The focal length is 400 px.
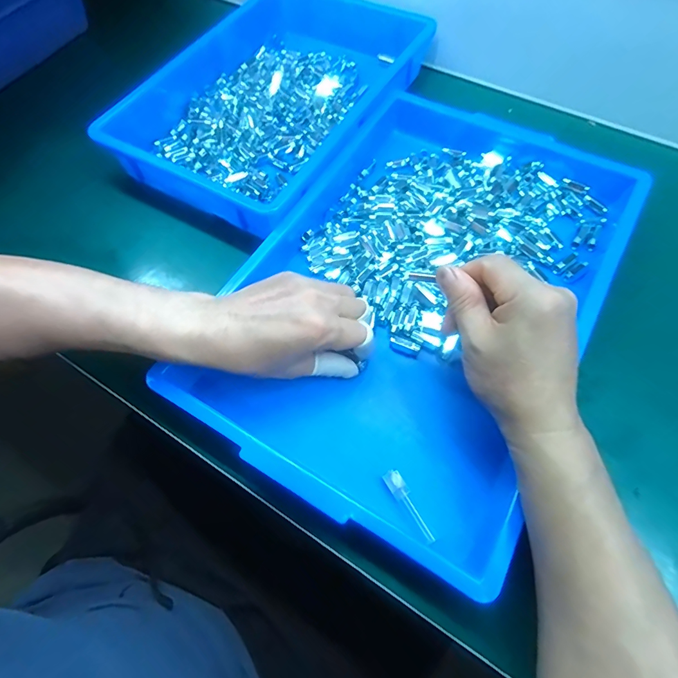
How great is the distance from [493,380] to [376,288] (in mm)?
165

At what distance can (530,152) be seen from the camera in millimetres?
438

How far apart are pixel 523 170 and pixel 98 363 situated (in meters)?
0.45

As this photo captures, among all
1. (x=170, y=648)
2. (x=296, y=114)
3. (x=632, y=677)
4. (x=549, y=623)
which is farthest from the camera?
(x=296, y=114)

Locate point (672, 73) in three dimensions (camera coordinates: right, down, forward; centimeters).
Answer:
(41.5, -33.0, 50.3)

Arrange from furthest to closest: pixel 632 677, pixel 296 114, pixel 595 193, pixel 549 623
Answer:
pixel 296 114 → pixel 595 193 → pixel 549 623 → pixel 632 677

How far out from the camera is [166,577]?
442mm

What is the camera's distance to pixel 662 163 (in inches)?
18.44

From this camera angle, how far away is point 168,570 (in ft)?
1.46

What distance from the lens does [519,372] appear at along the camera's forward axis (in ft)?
0.81

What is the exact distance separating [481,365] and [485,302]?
0.04 m

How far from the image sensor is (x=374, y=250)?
402 mm

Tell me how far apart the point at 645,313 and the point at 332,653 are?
479 mm

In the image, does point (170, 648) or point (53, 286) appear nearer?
point (53, 286)

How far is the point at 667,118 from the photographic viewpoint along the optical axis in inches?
20.54

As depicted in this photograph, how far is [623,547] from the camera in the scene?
22.7 cm

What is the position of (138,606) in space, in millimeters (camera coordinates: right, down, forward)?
(-196, 262, 396)

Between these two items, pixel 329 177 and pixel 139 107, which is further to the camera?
pixel 139 107

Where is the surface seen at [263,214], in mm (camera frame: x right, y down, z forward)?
(-70, -115, 372)

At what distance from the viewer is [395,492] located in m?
0.31

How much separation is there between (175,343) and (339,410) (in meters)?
0.14

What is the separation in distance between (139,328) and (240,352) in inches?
2.72

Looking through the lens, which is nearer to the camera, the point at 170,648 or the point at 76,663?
the point at 76,663
